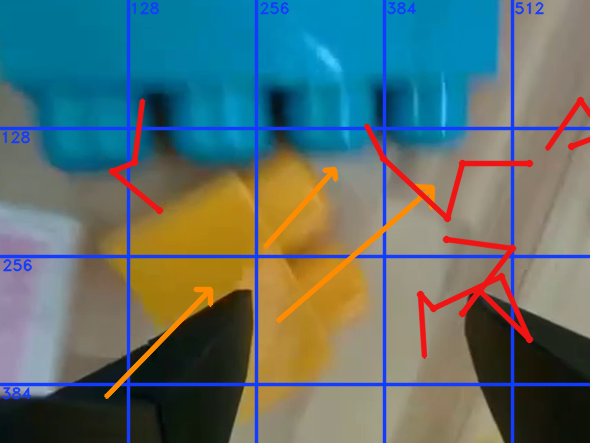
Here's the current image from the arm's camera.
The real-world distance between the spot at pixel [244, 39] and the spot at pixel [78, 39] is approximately 1.4 in.
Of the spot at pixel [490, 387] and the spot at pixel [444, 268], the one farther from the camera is the spot at pixel [444, 268].
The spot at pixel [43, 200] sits 5.3 in from the camera.
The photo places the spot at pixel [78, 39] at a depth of 4.0 in.
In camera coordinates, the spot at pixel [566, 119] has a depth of 7.0 in.
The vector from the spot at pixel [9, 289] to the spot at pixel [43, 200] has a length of 1.1 in.
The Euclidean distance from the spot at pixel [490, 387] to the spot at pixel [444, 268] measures 3.5 in.
